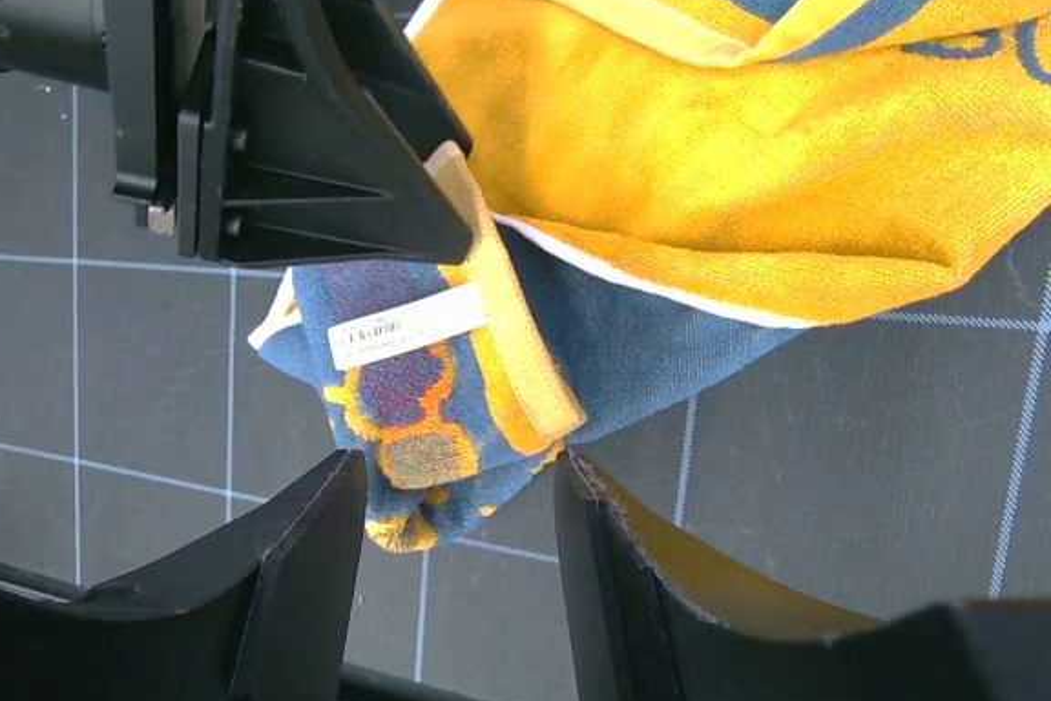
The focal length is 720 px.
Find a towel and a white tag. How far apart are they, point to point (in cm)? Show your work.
Towel: pixel (772, 136), depth: about 24.0 cm
White tag: pixel (453, 313), depth: about 23.4 cm
Difference in the image plane: about 12.4 cm
Depth difference = 24.0 - 23.4 = 0.6 cm
Straight-line distance = sqrt(difference in the image plane^2 + depth difference^2) = sqrt(12.4^2 + 0.6^2) = 12.4 cm
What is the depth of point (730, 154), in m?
0.247
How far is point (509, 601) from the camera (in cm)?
30.3
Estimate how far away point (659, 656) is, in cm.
7.3
